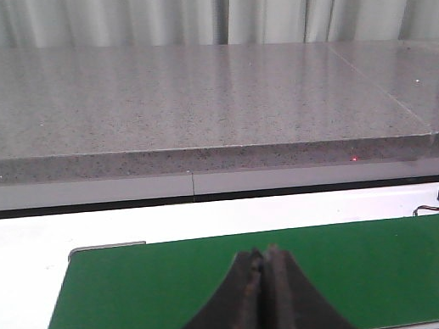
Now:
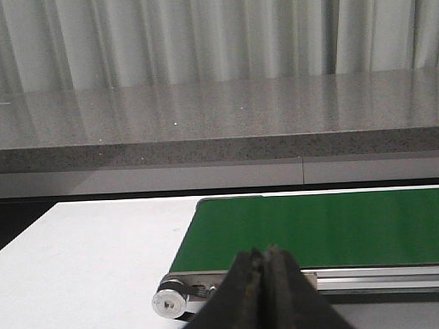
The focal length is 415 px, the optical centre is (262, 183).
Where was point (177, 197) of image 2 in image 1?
[50, 217]
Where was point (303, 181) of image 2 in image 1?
[193, 191]
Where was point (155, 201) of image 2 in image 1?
[23, 223]
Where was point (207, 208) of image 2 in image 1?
[81, 263]
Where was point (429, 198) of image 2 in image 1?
[312, 241]
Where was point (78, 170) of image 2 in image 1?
out of view
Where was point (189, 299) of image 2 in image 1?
out of view
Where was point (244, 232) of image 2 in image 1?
[124, 302]
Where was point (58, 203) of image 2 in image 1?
out of view
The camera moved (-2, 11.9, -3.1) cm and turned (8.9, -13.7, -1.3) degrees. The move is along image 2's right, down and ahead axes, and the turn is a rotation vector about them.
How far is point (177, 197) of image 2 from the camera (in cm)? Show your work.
Match in image 1: (50, 217)
Lens distortion: small
Without the rotation = (50, 217) rotated by (-8.9, 13.7, 1.3) degrees = (159, 274)
Disparity in y = 274 − 197 = 77 px
Pixels from centre = 274 − 183 = 91 px
Depth = (focal length × move down − pixels from centre × move ahead) / disparity = (415 × 11.9 − 91 × (-3.1)) / 77 = (4938.5 − (-282.1)) / 77 = 5220.6 / 77 = 67.8 cm
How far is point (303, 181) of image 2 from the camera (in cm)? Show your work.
Match in image 1: (193, 191)
Lens distortion: small
Without the rotation = (193, 191) rotated by (-8.9, 13.7, 1.3) degrees = (292, 256)
Disparity in y = 256 − 181 = 75 px
Pixels from centre = 256 − 183 = 73 px
Depth = (focal length × move down − pixels from centre × move ahead) / disparity = (415 × 11.9 − 73 × (-3.1)) / 75 = (4938.5 − (-226.3)) / 75 = 5164.8 / 75 = 68.9 cm
